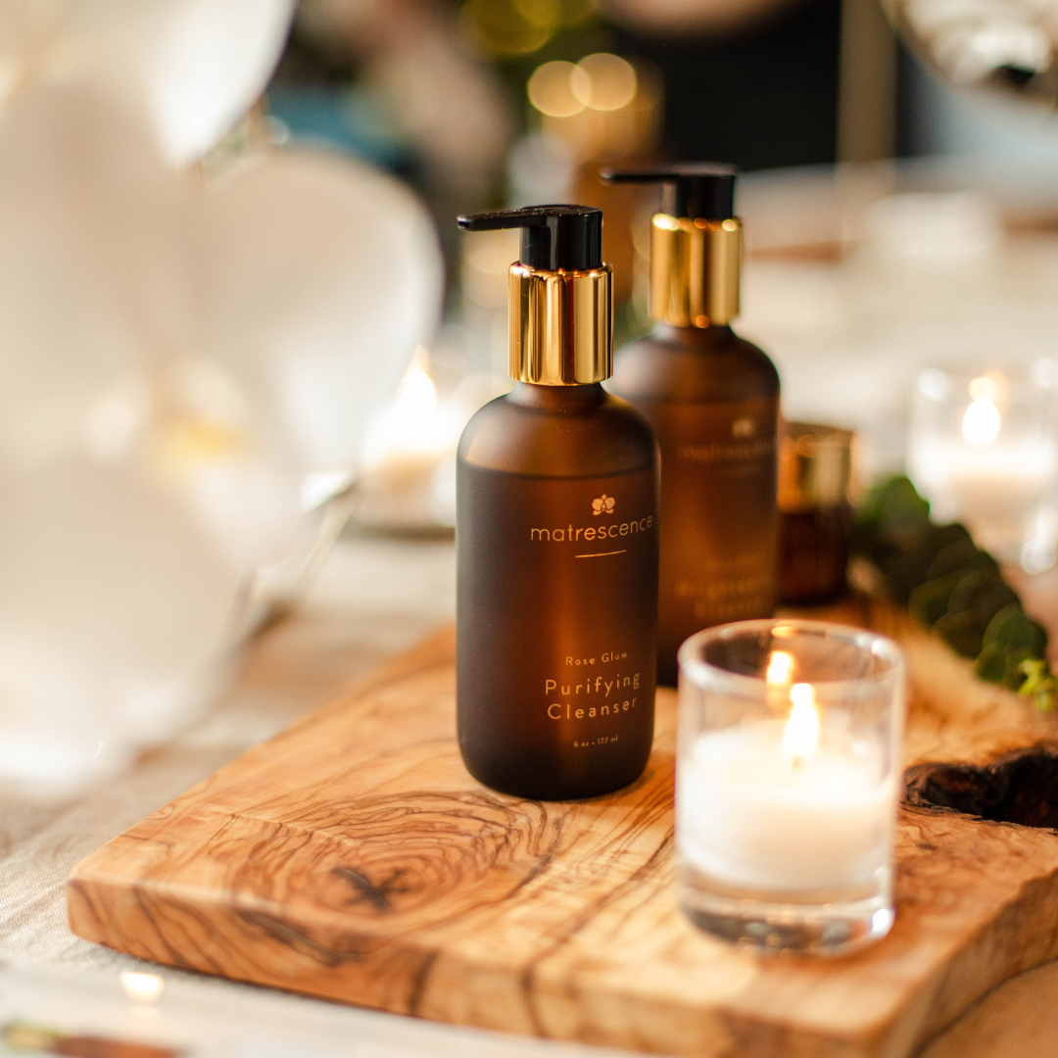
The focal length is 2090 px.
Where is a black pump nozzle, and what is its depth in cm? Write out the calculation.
Location: (550, 235)
Endpoints: (458, 218), (601, 245)
Size in pixels = √((601 - 458)² + (245 - 218)²) = 146 px
Physical size ≈ 3.8 cm
Depth = focal length × physical size / size in pixels = 2090 × 3.8 / 146 = 54.4 cm
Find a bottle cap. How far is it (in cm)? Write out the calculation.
Location: (555, 294)
Endpoints: (541, 206), (572, 383)
Size in pixels = √((572 - 541)² + (383 - 206)²) = 180 px
Physical size ≈ 4.7 cm
Depth = focal length × physical size / size in pixels = 2090 × 4.7 / 180 = 54.6 cm
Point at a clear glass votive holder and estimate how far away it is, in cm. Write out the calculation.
Location: (788, 784)
Endpoints: (788, 622), (788, 949)
Size in pixels = 949 - 622 = 327 px
Physical size ≈ 7.8 cm
Depth = focal length × physical size / size in pixels = 2090 × 7.8 / 327 = 49.9 cm
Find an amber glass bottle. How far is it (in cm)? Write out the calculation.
Location: (557, 537)
Endpoints: (553, 798), (557, 207)
Size in pixels = √((557 - 553)² + (798 - 207)²) = 591 px
Physical size ≈ 15.8 cm
Depth = focal length × physical size / size in pixels = 2090 × 15.8 / 591 = 55.9 cm
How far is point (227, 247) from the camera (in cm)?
50.6
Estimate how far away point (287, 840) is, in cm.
54.9
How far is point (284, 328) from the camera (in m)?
0.530
